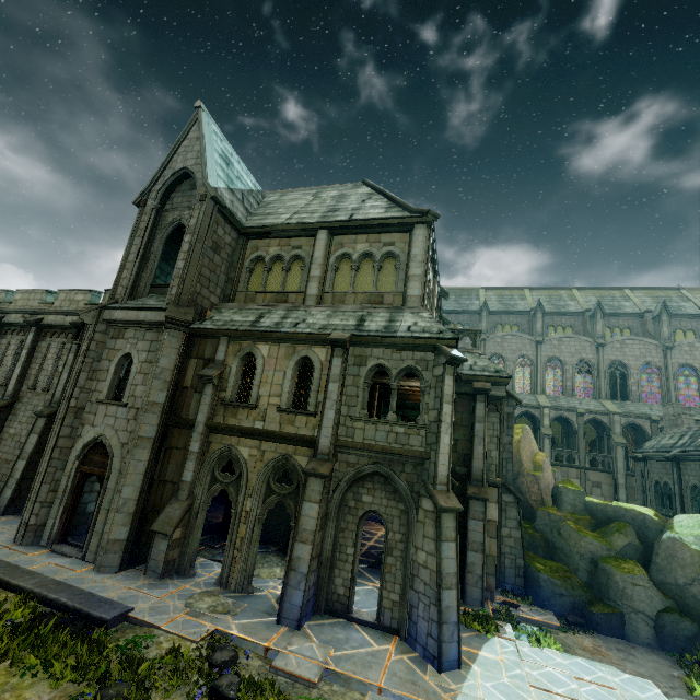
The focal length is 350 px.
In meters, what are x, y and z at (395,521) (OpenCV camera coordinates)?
(1.35, 5.10, 10.43)

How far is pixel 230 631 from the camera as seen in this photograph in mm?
8680

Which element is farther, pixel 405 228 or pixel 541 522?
pixel 541 522

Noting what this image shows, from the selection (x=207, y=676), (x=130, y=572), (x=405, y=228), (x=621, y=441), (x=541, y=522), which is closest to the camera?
(x=207, y=676)

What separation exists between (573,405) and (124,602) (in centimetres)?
3903

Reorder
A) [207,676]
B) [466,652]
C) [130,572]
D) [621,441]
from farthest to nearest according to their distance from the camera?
1. [621,441]
2. [130,572]
3. [466,652]
4. [207,676]

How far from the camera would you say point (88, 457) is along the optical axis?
12.9 meters

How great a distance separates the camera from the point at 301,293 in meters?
15.0

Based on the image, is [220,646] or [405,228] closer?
[220,646]

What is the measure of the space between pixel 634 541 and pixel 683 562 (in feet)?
5.12

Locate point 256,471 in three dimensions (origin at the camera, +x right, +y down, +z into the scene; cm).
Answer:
(-315, 410, 1177)

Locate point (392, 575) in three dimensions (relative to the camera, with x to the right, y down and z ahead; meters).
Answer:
(1.21, 6.48, 10.05)

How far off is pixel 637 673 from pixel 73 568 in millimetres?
16907

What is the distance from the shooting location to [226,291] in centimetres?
1599

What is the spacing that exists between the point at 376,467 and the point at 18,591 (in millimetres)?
10211

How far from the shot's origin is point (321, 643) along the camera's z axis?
8633 mm

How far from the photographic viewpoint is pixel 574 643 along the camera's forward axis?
436 inches

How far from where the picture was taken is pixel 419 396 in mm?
27656

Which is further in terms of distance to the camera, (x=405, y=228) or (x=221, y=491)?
(x=221, y=491)

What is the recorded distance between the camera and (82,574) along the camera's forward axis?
34.8 ft

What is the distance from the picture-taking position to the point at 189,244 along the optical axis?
1427 cm

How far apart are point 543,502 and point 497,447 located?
565 centimetres

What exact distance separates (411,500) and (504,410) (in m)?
8.29
